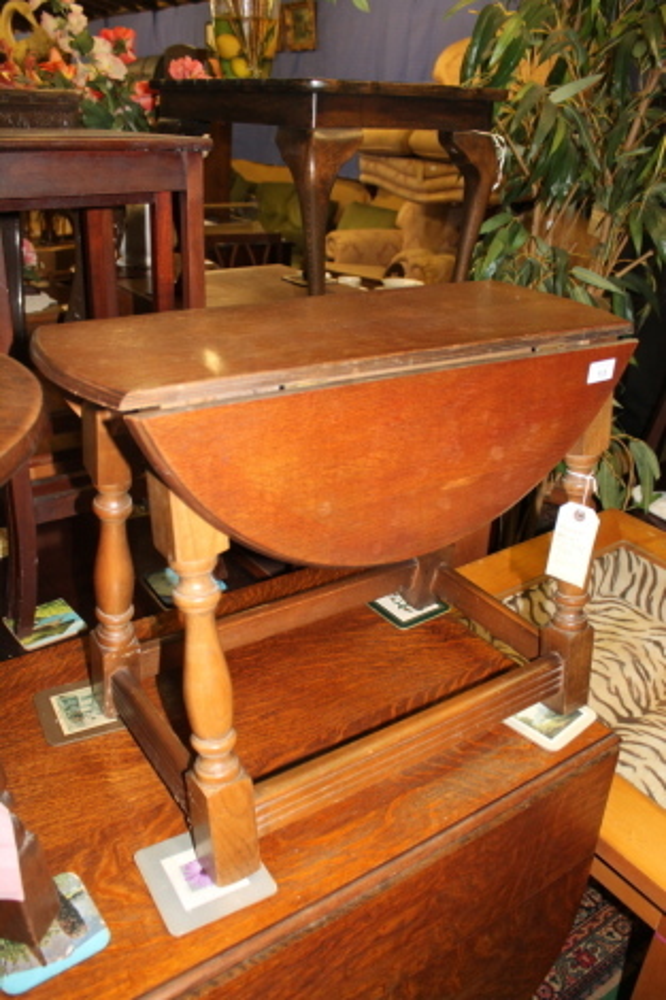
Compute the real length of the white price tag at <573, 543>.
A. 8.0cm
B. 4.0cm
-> A.
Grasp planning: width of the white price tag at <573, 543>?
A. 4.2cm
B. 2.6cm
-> A.
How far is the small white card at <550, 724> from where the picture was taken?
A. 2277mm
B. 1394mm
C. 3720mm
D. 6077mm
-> B.
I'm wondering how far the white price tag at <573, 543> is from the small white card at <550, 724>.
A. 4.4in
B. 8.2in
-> B.
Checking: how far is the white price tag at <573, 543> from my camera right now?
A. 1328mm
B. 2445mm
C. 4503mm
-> A.
